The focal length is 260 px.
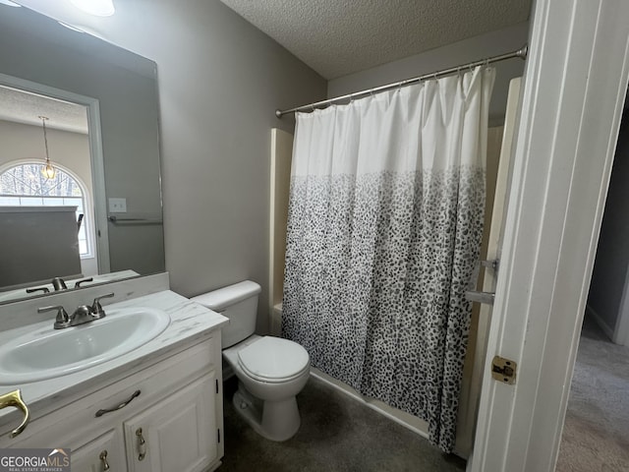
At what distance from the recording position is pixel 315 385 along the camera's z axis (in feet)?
6.07

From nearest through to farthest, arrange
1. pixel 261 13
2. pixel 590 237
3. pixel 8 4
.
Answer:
1. pixel 590 237
2. pixel 8 4
3. pixel 261 13

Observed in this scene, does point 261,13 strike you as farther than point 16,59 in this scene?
Yes

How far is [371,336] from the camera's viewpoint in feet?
5.27

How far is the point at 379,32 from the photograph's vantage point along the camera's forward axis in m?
1.66

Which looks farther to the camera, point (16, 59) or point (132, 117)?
point (132, 117)

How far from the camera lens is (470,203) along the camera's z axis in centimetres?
124

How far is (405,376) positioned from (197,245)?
146 centimetres

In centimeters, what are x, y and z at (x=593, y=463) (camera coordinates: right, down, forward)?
(145, 118, 133)

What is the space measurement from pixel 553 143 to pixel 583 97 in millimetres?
74

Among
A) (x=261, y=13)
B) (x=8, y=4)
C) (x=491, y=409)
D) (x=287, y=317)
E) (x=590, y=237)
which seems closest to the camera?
(x=590, y=237)

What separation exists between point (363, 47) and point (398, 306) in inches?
70.2

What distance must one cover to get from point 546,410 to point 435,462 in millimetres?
1207

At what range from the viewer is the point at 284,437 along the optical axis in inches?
56.0

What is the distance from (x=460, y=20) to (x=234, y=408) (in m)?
2.77

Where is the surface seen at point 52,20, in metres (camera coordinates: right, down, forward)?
(-1.05, -0.86, 1.02)

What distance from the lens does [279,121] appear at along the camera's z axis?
1960 millimetres

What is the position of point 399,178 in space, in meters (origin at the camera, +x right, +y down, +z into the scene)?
(0.48, -0.32, 1.44)

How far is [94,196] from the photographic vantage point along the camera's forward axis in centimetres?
117

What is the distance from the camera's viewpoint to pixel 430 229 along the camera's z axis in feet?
4.48

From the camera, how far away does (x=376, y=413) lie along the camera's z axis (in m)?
1.62

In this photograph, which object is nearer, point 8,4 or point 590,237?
point 590,237

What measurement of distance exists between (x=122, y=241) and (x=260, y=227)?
2.83ft
